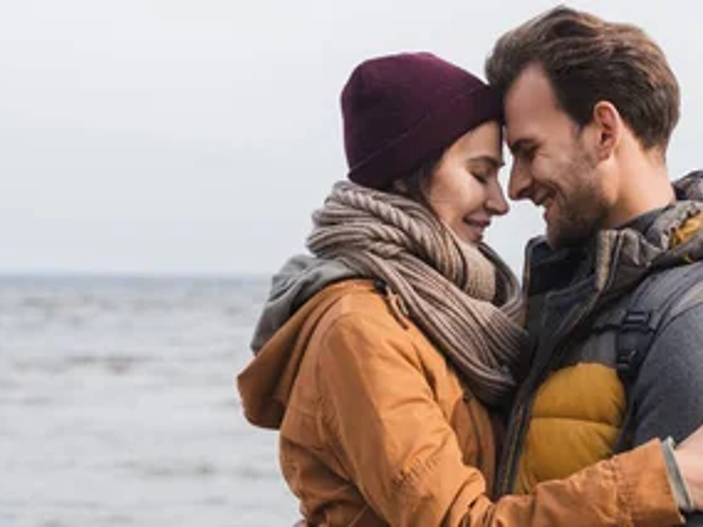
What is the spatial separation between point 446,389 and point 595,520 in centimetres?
38

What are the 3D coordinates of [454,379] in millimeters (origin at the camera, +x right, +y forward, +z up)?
(172, 3058, -195)

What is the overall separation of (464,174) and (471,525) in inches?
26.5

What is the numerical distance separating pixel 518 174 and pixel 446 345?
0.35 m

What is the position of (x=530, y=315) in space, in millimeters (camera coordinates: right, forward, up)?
(324, 3300, -94)

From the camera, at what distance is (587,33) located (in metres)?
3.02

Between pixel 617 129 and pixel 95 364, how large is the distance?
22.2 metres

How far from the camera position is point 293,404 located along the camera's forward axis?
3.08 m

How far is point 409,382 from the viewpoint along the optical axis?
9.66 feet

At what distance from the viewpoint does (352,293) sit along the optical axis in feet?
10.00

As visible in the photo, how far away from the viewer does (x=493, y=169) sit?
3.23 m

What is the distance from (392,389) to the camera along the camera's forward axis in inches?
114

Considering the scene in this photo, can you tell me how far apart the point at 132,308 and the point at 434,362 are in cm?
5176

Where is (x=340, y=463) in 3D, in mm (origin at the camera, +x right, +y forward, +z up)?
(-19, 3051, -335)

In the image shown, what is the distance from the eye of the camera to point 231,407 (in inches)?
682

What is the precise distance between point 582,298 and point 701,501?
16.0 inches

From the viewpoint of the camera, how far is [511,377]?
3.12 metres

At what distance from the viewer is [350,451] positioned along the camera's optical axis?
294cm
